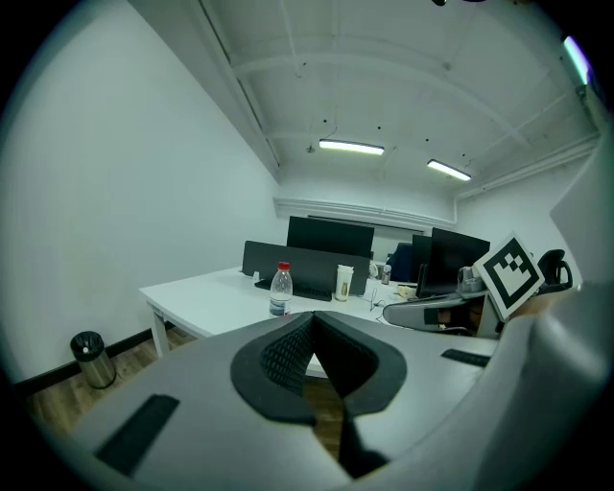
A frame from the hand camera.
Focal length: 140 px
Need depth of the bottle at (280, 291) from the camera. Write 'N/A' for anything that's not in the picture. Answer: 0.38 meters
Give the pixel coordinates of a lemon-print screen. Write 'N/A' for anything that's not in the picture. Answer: N/A
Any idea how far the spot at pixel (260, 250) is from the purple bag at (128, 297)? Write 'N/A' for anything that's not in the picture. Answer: N/A
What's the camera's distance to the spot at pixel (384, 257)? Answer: 3.75 meters
